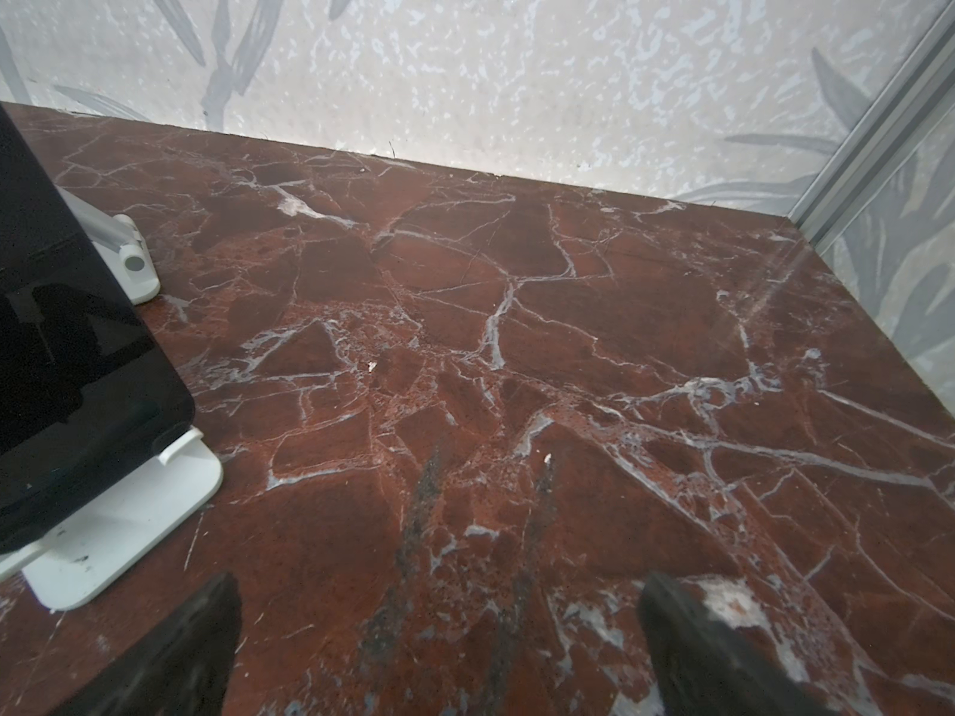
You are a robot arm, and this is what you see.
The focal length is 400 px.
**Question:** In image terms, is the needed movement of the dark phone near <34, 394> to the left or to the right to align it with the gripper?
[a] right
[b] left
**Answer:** a

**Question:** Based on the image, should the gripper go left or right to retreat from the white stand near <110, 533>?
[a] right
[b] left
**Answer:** a

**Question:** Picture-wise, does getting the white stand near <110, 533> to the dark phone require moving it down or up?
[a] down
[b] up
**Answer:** b

